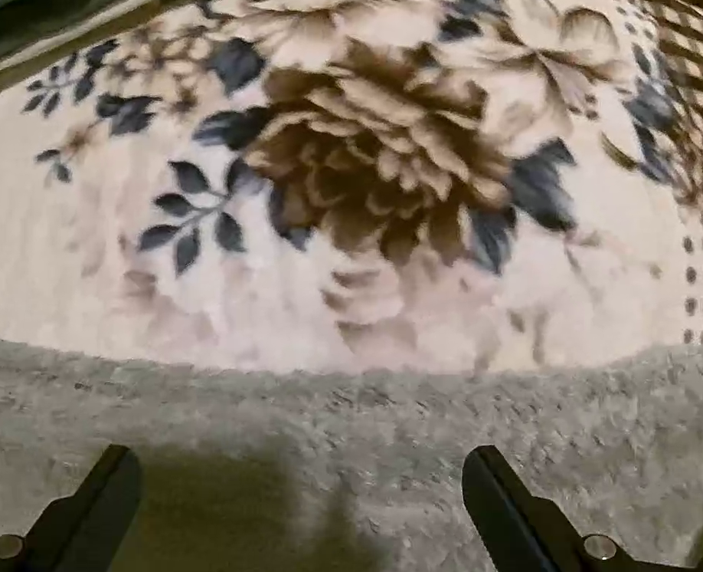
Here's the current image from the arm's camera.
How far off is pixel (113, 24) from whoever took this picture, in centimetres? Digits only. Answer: 29.9
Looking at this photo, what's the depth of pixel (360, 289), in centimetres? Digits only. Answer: 26.6
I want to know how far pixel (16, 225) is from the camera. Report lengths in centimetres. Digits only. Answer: 27.0
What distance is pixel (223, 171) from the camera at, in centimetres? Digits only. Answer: 27.6
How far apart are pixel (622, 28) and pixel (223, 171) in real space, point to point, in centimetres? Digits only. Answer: 33.4
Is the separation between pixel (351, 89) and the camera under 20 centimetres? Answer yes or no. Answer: no
